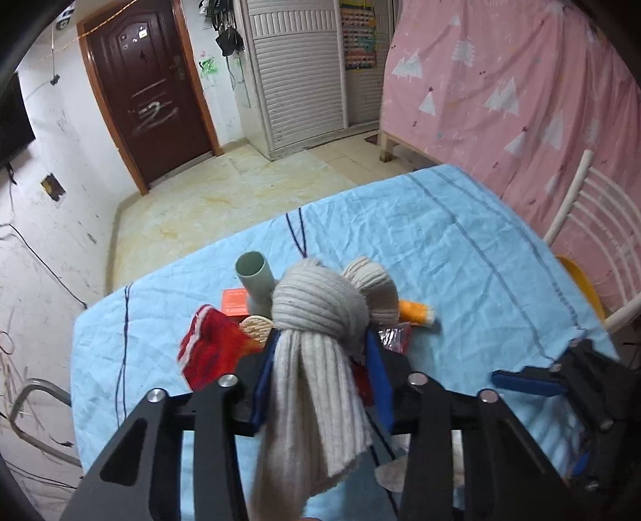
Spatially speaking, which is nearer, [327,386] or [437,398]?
[437,398]

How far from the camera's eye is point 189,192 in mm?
1715

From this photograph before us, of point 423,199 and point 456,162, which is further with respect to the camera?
point 456,162

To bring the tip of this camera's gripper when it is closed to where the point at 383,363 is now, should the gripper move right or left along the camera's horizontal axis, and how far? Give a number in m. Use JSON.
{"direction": "right", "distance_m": 0.024}

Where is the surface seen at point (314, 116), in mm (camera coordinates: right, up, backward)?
(-62, 1280, -1722)

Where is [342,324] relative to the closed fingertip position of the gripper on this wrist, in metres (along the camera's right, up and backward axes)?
(0.009, 0.012, 0.023)

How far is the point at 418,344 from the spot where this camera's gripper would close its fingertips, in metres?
0.083

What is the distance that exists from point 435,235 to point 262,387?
0.714 ft

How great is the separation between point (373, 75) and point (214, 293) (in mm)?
2387

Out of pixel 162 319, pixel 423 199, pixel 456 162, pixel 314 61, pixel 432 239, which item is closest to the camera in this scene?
pixel 162 319

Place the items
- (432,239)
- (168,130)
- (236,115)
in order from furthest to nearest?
(236,115)
(168,130)
(432,239)

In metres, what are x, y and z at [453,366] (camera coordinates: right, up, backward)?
(0.097, -0.069, -0.154)

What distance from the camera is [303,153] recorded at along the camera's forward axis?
1.867 meters

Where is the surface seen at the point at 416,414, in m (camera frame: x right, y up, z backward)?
(0.029, -0.044, -0.064)

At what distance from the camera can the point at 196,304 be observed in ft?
0.661

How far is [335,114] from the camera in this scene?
5.890 ft

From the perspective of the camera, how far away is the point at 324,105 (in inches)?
66.09

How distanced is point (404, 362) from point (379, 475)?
90 millimetres

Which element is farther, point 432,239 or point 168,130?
point 168,130

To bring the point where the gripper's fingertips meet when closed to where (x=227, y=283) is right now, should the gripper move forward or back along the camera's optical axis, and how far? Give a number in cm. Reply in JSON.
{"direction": "forward", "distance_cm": 8.2}

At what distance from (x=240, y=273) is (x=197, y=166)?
2417mm

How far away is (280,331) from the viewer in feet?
0.354

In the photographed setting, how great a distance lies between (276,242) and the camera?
9.33 inches

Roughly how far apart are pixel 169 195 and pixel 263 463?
2238 millimetres

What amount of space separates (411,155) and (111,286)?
226.9 cm

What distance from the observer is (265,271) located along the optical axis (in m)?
0.137

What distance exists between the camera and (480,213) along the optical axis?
0.795 feet
